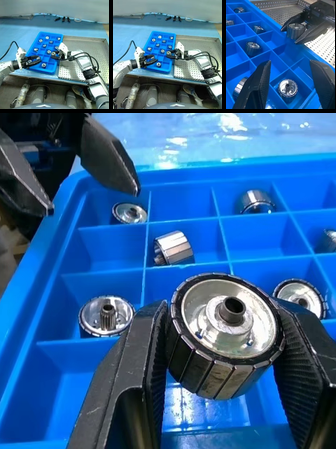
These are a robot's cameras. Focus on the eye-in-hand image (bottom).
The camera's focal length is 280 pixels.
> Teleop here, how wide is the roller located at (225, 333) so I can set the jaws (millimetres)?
33 millimetres.
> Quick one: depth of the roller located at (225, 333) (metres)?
0.076 metres.
